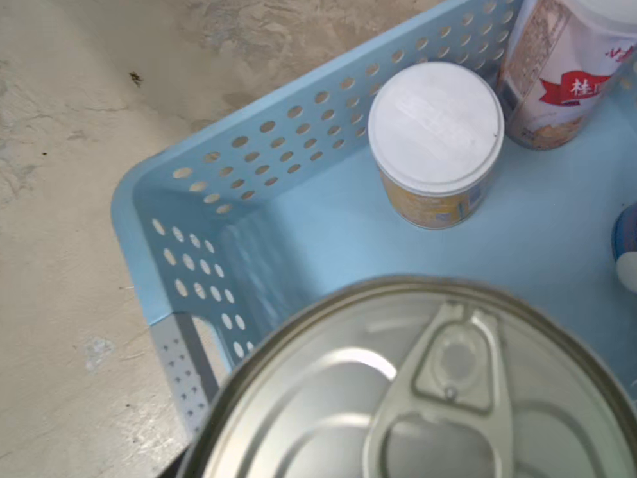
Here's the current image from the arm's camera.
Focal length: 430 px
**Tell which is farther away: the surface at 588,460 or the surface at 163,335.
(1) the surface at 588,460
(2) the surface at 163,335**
2

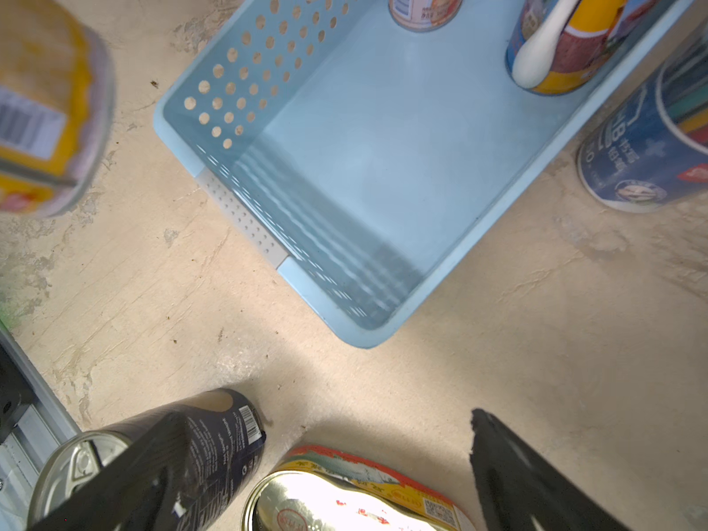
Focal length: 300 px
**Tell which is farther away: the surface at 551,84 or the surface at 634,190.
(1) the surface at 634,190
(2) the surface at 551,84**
2

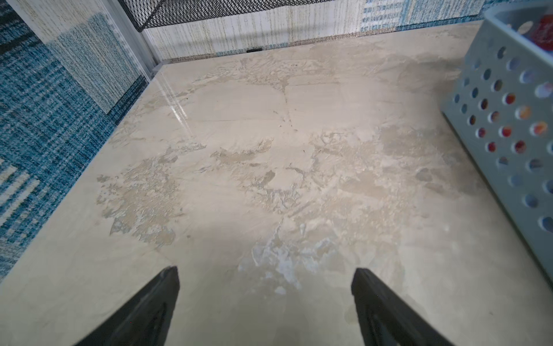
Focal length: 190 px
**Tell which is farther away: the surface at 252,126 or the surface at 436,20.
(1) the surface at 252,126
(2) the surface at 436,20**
2

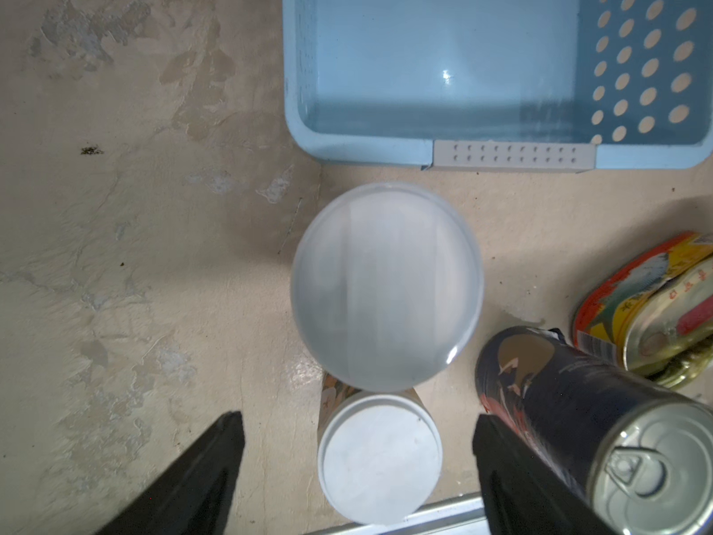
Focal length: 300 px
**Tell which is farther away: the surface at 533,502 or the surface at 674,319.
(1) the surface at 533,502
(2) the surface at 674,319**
2

